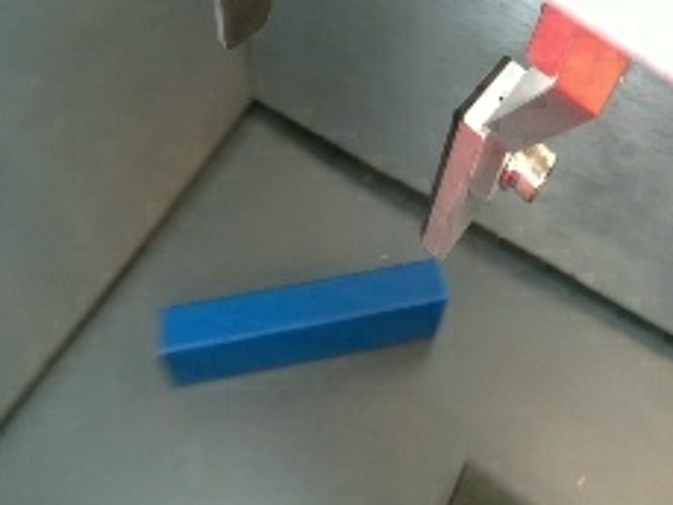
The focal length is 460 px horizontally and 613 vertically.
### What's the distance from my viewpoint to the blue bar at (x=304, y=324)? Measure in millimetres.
235 millimetres.

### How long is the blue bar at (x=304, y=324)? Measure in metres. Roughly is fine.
0.15 metres.

